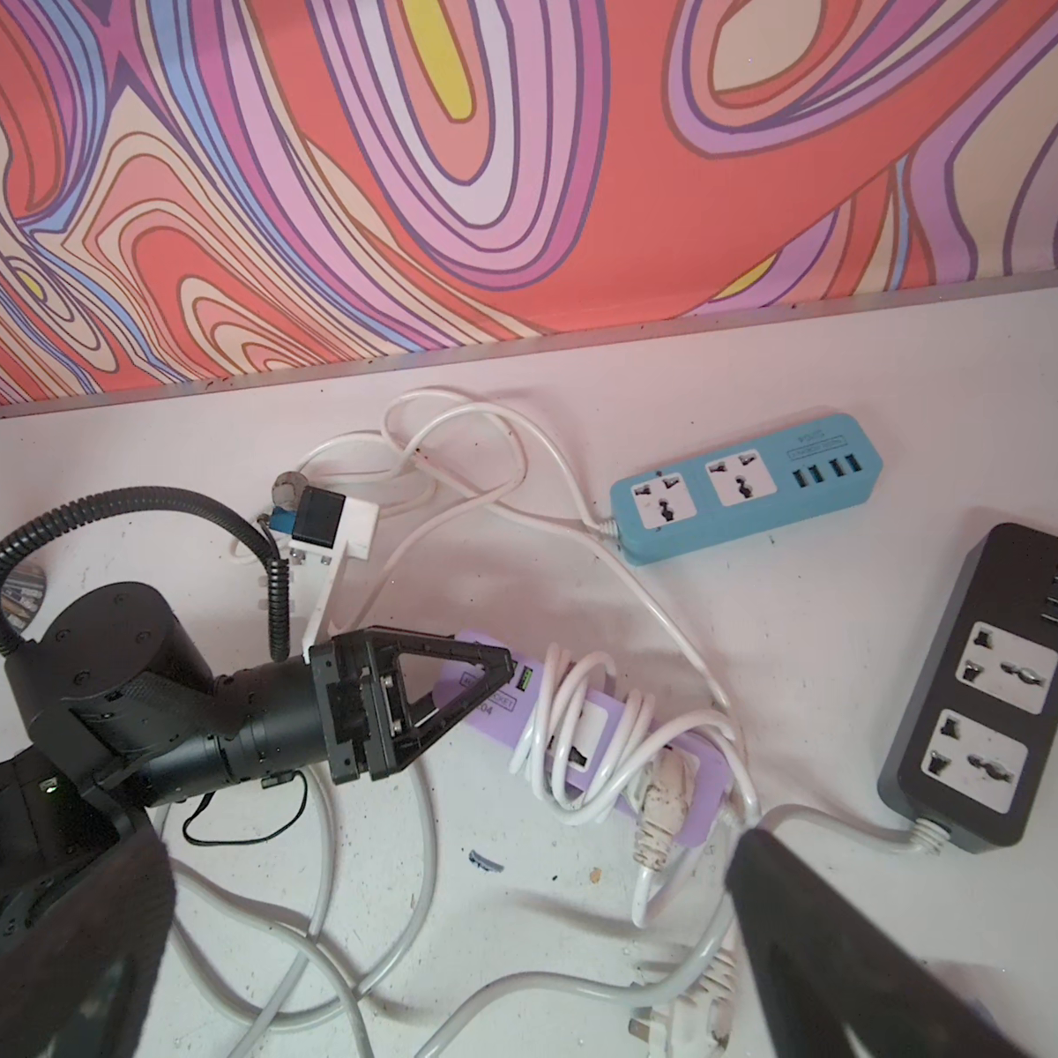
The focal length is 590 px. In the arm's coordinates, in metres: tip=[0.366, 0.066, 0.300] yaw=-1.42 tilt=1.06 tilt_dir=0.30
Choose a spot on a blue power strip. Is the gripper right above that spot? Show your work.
Blue power strip: pixel (746, 490)
Going straight down, the gripper lands at: (586, 921)
Offset right in the picture ~ 0.134 m
Offset up in the picture ~ 0.224 m
Picture right, in the arm's axes = (cos(yaw), sin(yaw)) = (cos(-1.42), sin(-1.42)) = (0.150, -0.989)
Picture up, in the arm's axes = (-sin(yaw), cos(yaw)) = (0.989, 0.150)
Move = offset right * picture right + offset up * picture up = 0.134 * (0.150, -0.989) + 0.224 * (0.989, 0.150) = (0.242, -0.099) m
Goal = tip + move = (0.366, 0.066) + (0.242, -0.099) = (0.608, -0.033) m
Distance to move = sqrt(0.242**2 + (-0.099)**2) = 0.261 m
Lined up (within 0.02 m)? 0.261 >= 0.02, so no
